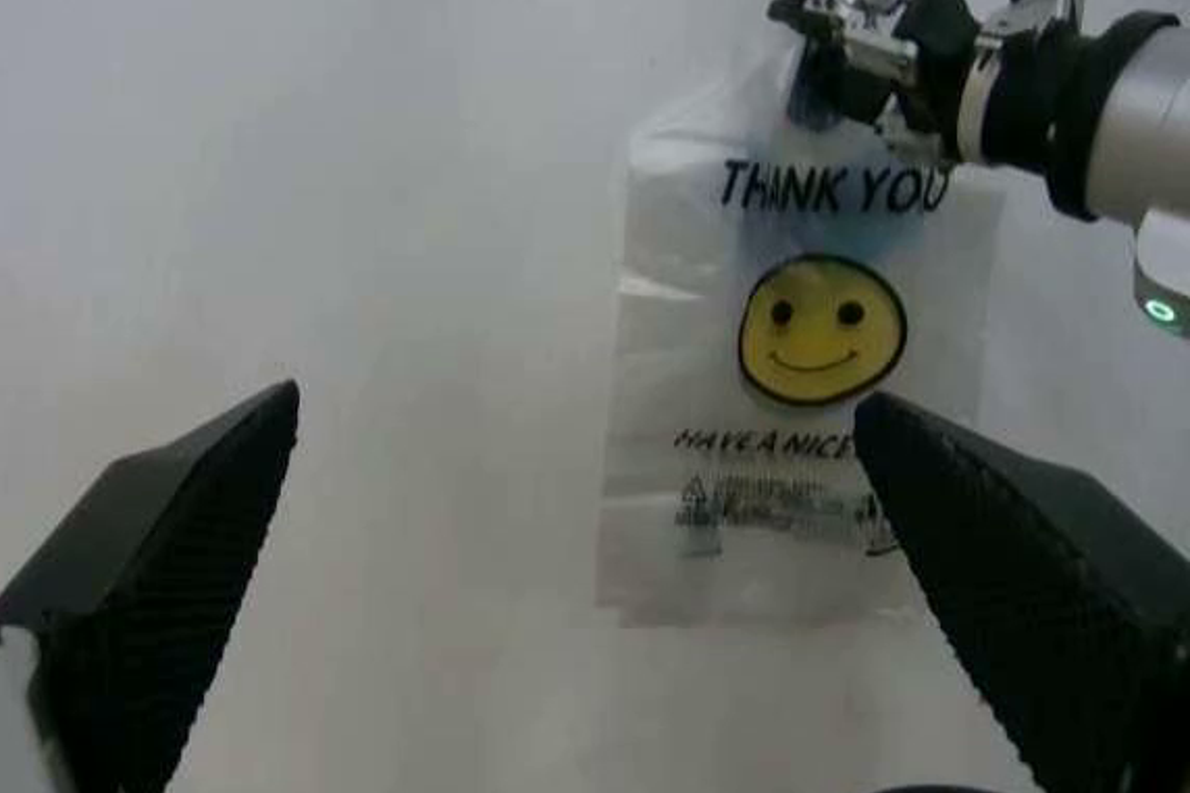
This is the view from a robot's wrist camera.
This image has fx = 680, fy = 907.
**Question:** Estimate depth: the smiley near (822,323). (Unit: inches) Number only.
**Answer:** 19.2

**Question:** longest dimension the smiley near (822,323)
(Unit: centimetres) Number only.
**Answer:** 12.6

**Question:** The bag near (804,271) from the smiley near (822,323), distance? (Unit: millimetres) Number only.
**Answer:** 32

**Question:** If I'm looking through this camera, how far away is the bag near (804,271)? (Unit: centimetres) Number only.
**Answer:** 48.2

